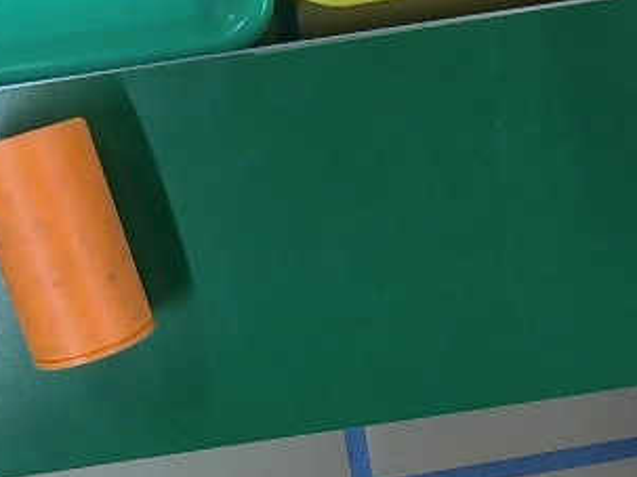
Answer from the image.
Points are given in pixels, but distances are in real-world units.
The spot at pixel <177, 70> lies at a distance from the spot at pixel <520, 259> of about fifteen centimetres.
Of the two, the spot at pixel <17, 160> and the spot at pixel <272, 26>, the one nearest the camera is the spot at pixel <17, 160>.
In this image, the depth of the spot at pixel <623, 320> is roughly thirty-eight centimetres.
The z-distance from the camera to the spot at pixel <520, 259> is thirty-seven centimetres.
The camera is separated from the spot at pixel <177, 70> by thirty-six centimetres.
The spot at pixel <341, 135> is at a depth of thirty-seven centimetres.
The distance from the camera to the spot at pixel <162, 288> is thirty-seven centimetres.
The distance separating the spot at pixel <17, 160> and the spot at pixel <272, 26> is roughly fourteen centimetres.
